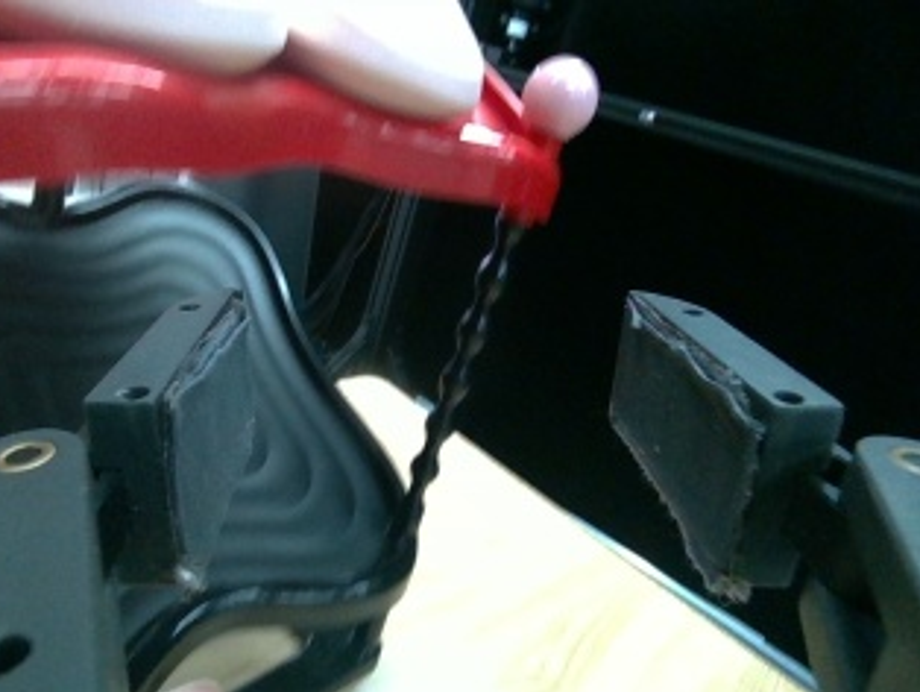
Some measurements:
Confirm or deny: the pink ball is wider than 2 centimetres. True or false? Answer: true
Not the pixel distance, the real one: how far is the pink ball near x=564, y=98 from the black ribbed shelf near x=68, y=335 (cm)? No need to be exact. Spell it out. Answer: twenty-six centimetres
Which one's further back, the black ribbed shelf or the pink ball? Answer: the black ribbed shelf
